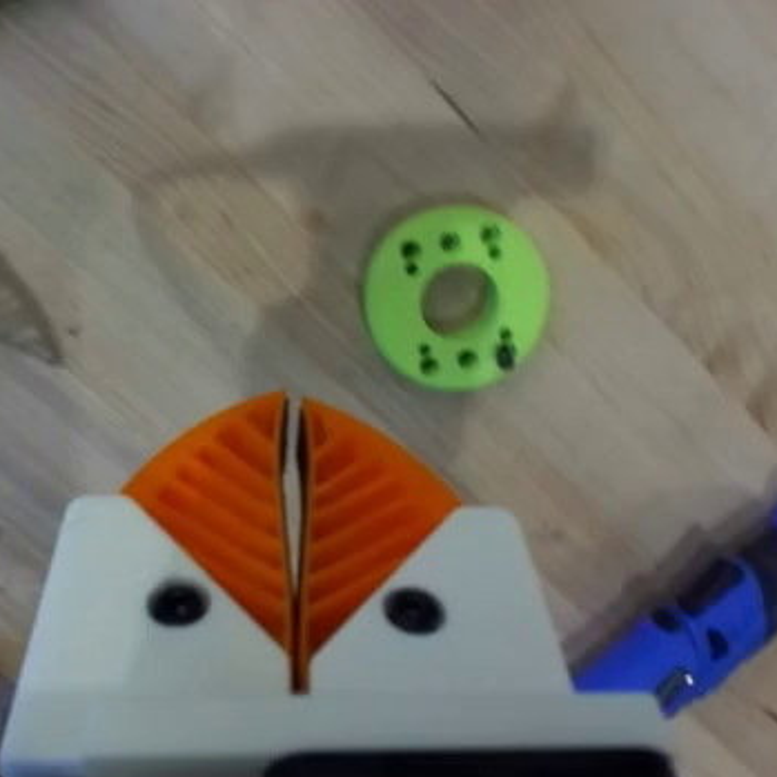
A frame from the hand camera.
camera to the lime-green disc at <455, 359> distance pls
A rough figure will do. Approximately 40 cm.
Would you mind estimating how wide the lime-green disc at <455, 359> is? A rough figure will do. Approximately 9 cm.
